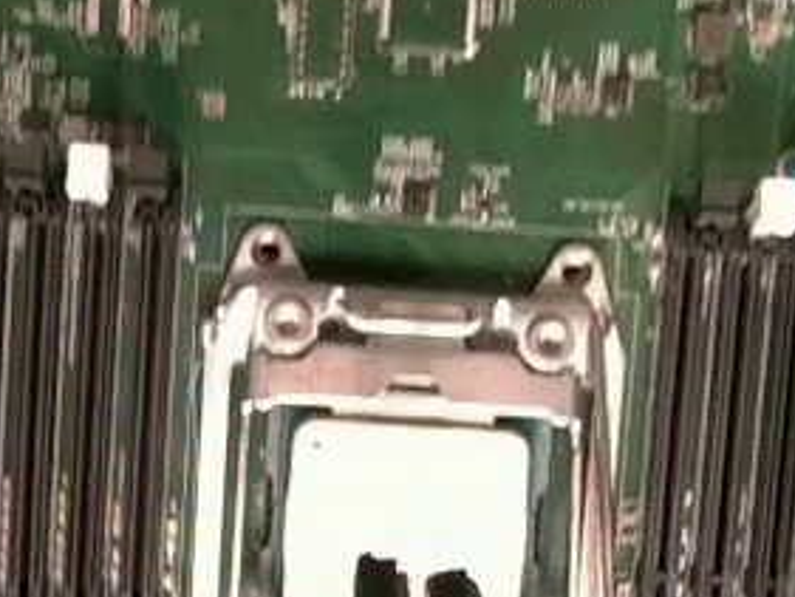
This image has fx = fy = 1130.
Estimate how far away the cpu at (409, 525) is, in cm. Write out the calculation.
Real span ~ 4.4 cm
Edges: (283, 522), (527, 529)
Span in pixels = sqrt((527 - 283)**2 + (529 - 522)**2) = 244 px
Distance from the camera = focal length * real span / span in pixels = 1130 * 4.4 / 244 = 20.4 cm
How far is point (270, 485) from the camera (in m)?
0.21
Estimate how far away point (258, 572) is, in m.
0.21
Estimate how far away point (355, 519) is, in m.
0.20
